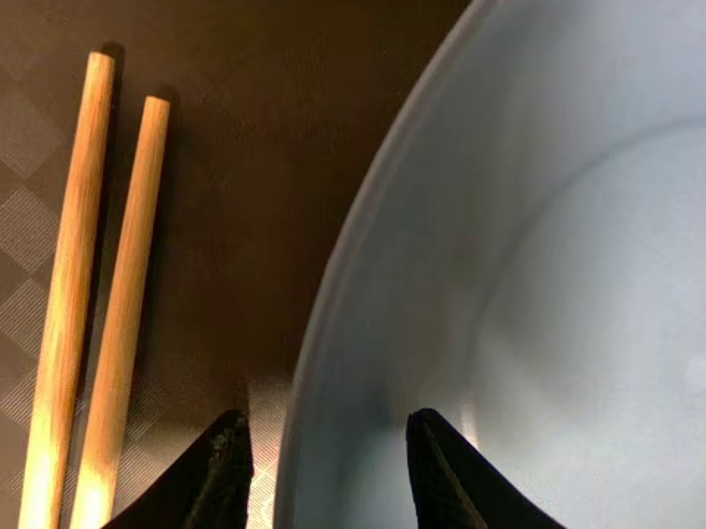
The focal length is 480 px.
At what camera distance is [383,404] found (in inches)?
3.99

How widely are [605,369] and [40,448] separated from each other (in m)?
0.122

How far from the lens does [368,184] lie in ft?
0.314

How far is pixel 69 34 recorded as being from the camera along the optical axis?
83 mm

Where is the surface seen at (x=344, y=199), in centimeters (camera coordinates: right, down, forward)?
(-0.2, -1.3, 9.7)

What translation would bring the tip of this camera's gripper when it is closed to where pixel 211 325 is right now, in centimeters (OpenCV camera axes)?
(-2.3, -2.1, 0.1)

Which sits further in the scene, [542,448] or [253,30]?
[542,448]

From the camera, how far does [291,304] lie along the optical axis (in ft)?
0.322

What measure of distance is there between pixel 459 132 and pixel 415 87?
0.041 feet

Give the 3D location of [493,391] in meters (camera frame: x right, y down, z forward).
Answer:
(0.031, 0.028, 0.106)

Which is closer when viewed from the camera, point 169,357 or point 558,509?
point 169,357

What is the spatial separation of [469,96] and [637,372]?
0.075m

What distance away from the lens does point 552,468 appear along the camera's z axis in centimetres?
11.3

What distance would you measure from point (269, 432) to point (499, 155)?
0.247 ft

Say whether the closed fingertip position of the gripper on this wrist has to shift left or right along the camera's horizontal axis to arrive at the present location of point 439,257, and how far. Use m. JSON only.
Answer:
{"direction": "right", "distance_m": 0.023}

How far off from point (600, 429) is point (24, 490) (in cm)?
12.7

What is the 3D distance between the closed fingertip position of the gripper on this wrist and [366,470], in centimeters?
1.6

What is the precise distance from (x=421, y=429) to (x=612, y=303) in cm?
5.6

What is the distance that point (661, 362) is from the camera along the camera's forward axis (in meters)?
0.114

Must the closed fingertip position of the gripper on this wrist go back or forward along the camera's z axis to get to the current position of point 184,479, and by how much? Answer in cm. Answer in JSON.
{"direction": "back", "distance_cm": 3.0}

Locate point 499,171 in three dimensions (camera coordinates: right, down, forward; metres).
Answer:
(0.030, -0.019, 0.099)

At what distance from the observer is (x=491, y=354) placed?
0.344 feet

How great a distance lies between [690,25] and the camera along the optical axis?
0.327 ft

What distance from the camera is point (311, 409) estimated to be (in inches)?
3.79

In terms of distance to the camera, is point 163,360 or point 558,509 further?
point 558,509
